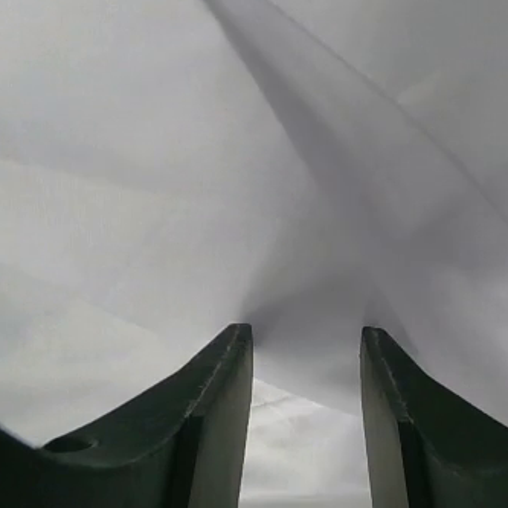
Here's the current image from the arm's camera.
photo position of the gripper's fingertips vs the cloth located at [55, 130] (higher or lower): lower
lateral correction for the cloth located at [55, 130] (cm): 6.8 left
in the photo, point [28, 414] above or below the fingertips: below
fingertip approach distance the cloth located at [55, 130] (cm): 5.0
